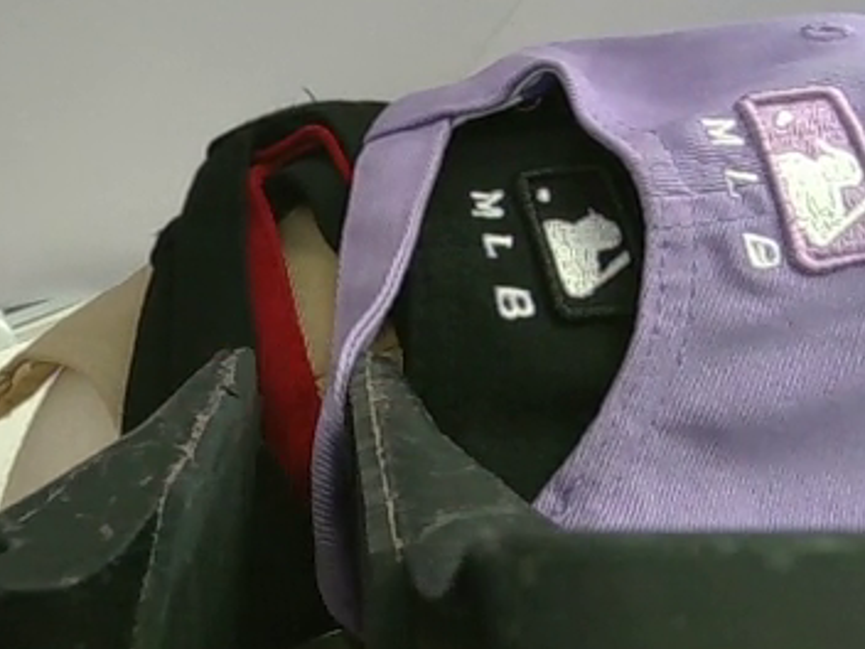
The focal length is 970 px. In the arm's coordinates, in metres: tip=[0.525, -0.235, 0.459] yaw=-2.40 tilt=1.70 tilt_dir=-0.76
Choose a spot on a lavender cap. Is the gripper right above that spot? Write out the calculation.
Lavender cap: pixel (849, 330)
Where the gripper would land: (301, 376)
Offset right in the picture ≈ 0.062 m
Offset up in the picture ≈ -0.003 m
Picture right, in the arm's axes = (cos(yaw), sin(yaw)) = (cos(-2.40), sin(-2.40)) = (-0.737, -0.675)
Picture up, in the arm's axes = (-sin(yaw), cos(yaw)) = (0.675, -0.737)
Move = offset right × picture right + offset up × picture up = 0.062 × (-0.737, -0.675) + (-0.003) × (0.675, -0.737) = (-0.048, -0.040) m
Target = tip + move = (0.525, -0.235) + (-0.048, -0.040) = (0.477, -0.275) m
Distance to move = √((-0.048)² + (-0.040)²) = 0.062 m
Lined up (within 0.02 m)? 0.062 ≥ 0.02, so no
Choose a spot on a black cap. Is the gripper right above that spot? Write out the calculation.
Black cap: pixel (202, 286)
Where the gripper would land: (301, 376)
Offset right in the picture ≈ -0.018 m
Offset up in the picture ≈ 0.013 m
Picture right, in the arm's axes = (cos(yaw), sin(yaw)) = (cos(-2.40), sin(-2.40)) = (-0.737, -0.675)
Picture up, in the arm's axes = (-sin(yaw), cos(yaw)) = (0.675, -0.737)
Move = offset right × picture right + offset up × picture up = -0.018 × (-0.737, -0.675) + 0.013 × (0.675, -0.737) = (0.022, 0.003) m
Target = tip + move = (0.525, -0.235) + (0.022, 0.003) = (0.547, -0.232) m
Distance to move = √(0.022² + 0.003²) = 0.022 m
Lined up (within 0.02 m)? 0.022 ≥ 0.02, so no
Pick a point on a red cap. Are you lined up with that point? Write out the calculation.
Red cap: pixel (281, 313)
Where the gripper would land: (301, 376)
Offset right in the picture ≈ -0.007 m
Offset up in the picture ≈ 0.004 m
Picture right, in the arm's axes = (cos(yaw), sin(yaw)) = (cos(-2.40), sin(-2.40)) = (-0.737, -0.675)
Picture up, in the arm's axes = (-sin(yaw), cos(yaw)) = (0.675, -0.737)
Move = offset right × picture right + offset up × picture up = -0.007 × (-0.737, -0.675) + 0.004 × (0.675, -0.737) = (0.008, 0.002) m
Target = tip + move = (0.525, -0.235) + (0.008, 0.002) = (0.533, -0.233) m
Distance to move = √(0.008² + 0.002²) = 0.008 m
Lined up (within 0.02 m)? 0.008 < 0.02, so yes
